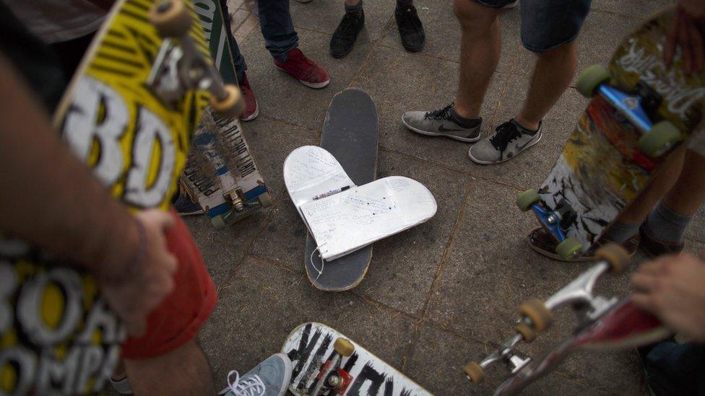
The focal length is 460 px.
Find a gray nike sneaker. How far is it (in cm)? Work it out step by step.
Location: (441, 124)
Edge pixels: (401, 117), (479, 131)
Size in the image = sqrt((479 - 401)^2 + (131 - 117)^2) = 79 px
Real size ≈ 27.8 cm
Depth = focal length * real size / size in the image = 460 * 27.8 / 79 = 161.9 cm
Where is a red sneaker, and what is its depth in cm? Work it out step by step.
Location: (303, 69)
Edge pixels: (274, 59), (327, 83)
Size in the image = sqrt((327 - 274)^2 + (83 - 59)^2) = 58 px
Real size ≈ 23.1 cm
Depth = focal length * real size / size in the image = 460 * 23.1 / 58 = 183.2 cm
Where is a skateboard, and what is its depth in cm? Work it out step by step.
Location: (361, 170)
Edge pixels: (336, 290), (355, 88)
Size in the image = sqrt((355 - 336)^2 + (290 - 88)^2) = 203 px
Real size ≈ 71.1 cm
Depth = focal length * real size / size in the image = 460 * 71.1 / 203 = 161.1 cm
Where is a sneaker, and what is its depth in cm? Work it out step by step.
Location: (550, 246)
Edge pixels: (526, 240), (635, 249)
Size in the image = sqrt((635 - 526)^2 + (249 - 240)^2) = 109 px
Real size ≈ 31.8 cm
Depth = focal length * real size / size in the image = 460 * 31.8 / 109 = 134.2 cm
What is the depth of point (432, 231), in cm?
145.3
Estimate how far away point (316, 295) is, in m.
1.353
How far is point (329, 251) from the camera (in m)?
1.338
